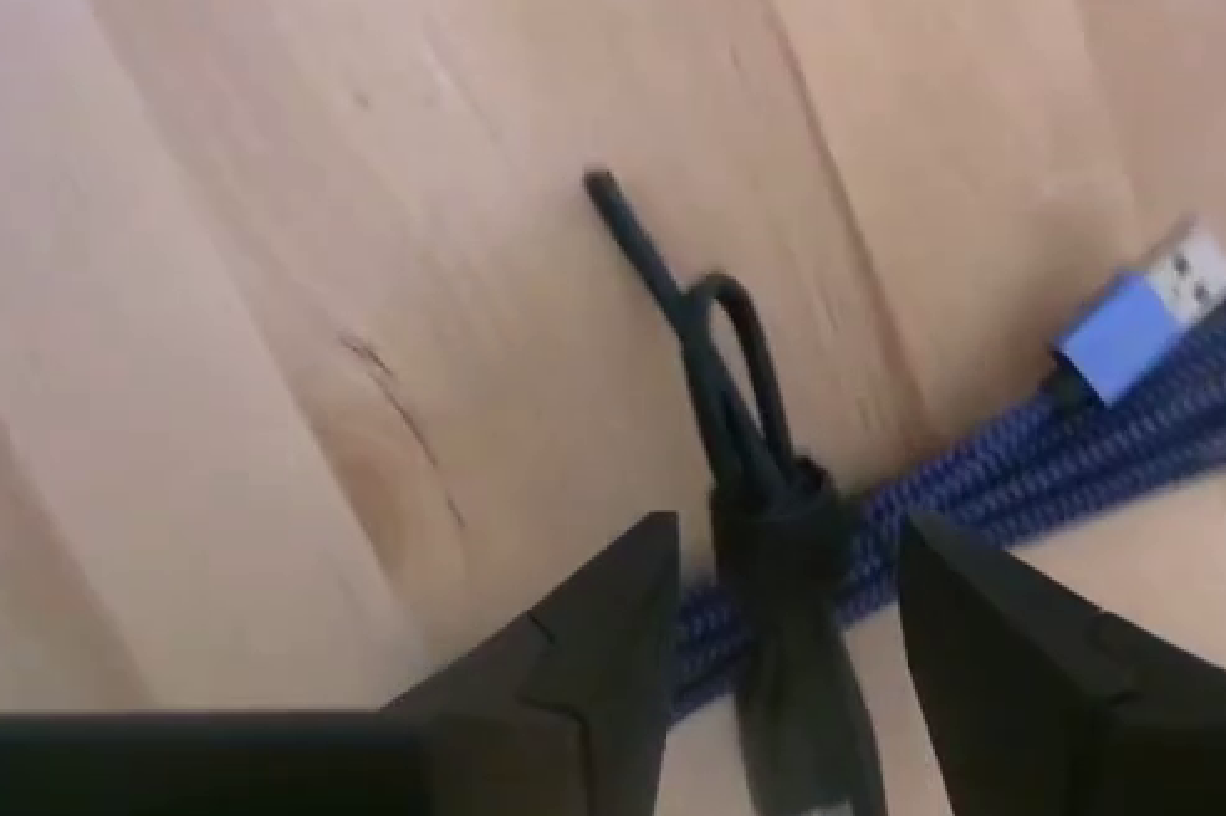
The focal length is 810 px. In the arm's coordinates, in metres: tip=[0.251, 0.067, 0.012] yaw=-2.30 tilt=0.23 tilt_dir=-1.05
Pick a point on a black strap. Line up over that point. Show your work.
Black strap: pixel (764, 513)
Where the gripper would land: (789, 527)
Error right in the image ≈ -0.003 m
Error up in the image ≈ 0.001 m
Image right, in the arm's axes = (cos(yaw), sin(yaw)) = (cos(-2.30), sin(-2.30)) = (-0.666, -0.746)
Image up, in the arm's axes = (-sin(yaw), cos(yaw)) = (0.746, -0.666)
Move = error right × image right + error up × image up = -0.003 × (-0.666, -0.746) + 0.001 × (0.746, -0.666) = (0.003, 0.002) m
New position = tip + move = (0.251, 0.067) + (0.003, 0.002) = (0.254, 0.069) m
Length of the move = √(0.003² + 0.002²) = 0.004 m
Lined up before the move (within 0.02 m)? 0.004 < 0.02, so yes
